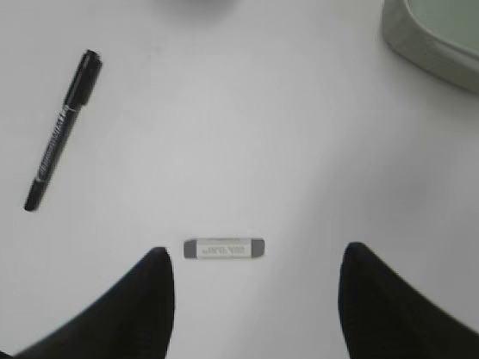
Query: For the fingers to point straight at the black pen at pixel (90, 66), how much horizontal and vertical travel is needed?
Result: Left: 0.127 metres, up: 0.024 metres.
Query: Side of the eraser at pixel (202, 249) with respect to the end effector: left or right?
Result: Left.
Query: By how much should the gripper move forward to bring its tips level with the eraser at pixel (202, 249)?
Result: 0.193 metres.
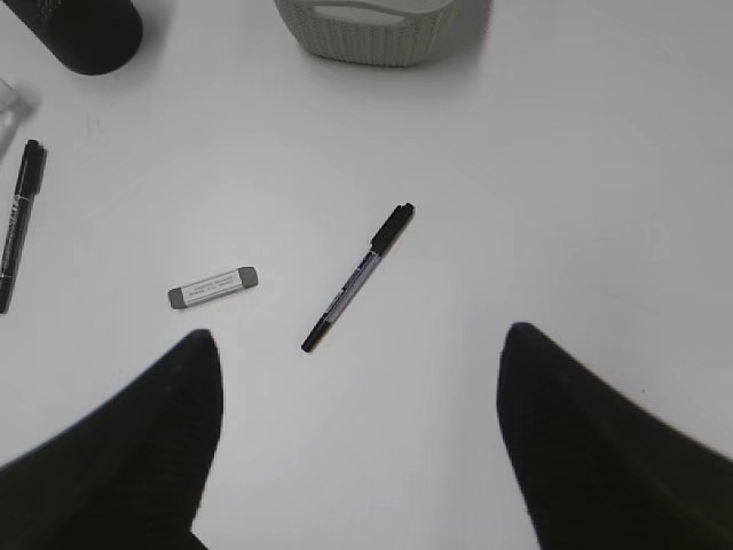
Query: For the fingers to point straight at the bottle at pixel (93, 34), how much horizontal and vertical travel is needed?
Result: Left: 0.202 metres, up: 0.046 metres.
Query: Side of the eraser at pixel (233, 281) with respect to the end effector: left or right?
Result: Left.
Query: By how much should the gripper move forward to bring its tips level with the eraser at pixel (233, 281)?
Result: 0.278 metres.
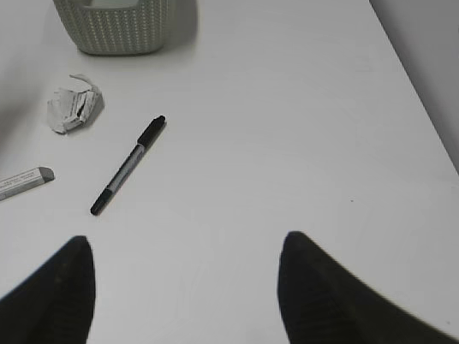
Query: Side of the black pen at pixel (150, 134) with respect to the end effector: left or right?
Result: Left.
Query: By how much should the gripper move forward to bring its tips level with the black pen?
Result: 0.325 metres.
